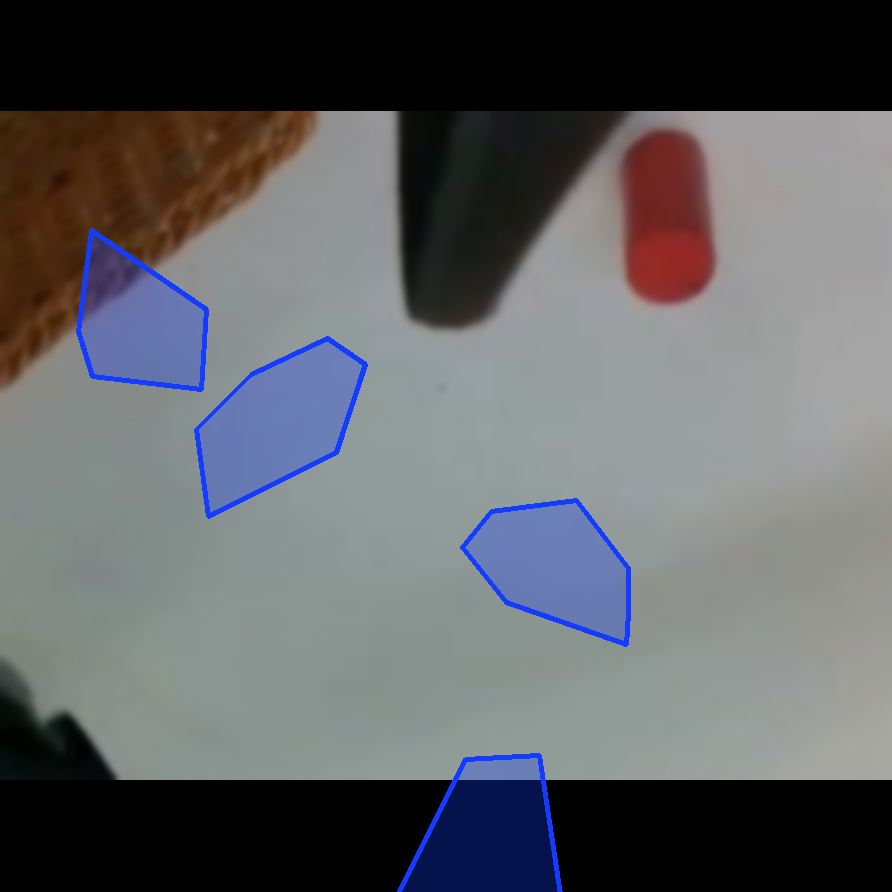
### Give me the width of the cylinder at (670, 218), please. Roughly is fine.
~0.03m

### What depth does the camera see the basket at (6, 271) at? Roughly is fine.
~0.58m

